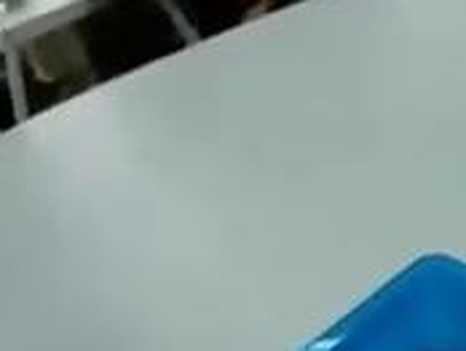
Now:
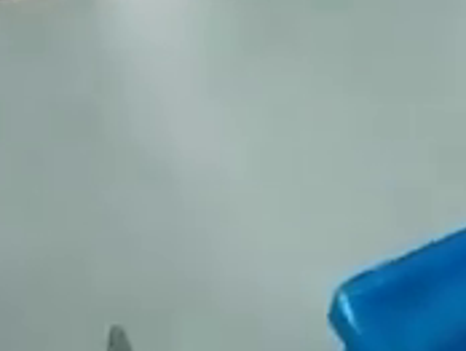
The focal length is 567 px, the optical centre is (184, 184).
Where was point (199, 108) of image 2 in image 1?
[110, 261]
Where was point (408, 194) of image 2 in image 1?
[301, 295]
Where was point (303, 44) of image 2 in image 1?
[198, 168]
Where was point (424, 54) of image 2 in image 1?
[310, 144]
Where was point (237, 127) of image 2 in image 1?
[143, 271]
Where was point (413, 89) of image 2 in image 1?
[301, 186]
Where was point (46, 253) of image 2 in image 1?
out of view
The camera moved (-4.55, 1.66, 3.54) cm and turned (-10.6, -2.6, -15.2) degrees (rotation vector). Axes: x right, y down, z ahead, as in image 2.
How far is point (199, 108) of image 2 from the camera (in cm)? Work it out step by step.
In image 1: (110, 261)
Lens distortion: small
Corrected for the turn = (110, 261) rotated by (10.6, 2.6, 15.2) degrees = (132, 138)
Disparity in x = 132 − 199 = -67 px
Pixels from centre = 132 − 184 = -52 px
Depth = (focal length × move right − pixels from centre × move ahead) / disparity = (567 × (-4.55) − (-52) × 3.54) / (-67) = (-2579.85 − (-184.08)) / (-67) = -2395.77 / (-67) = 35.8 cm
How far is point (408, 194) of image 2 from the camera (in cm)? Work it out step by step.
In image 1: (301, 295)
Lens distortion: too large to triangulate
Depth ≈ 26.7 cm
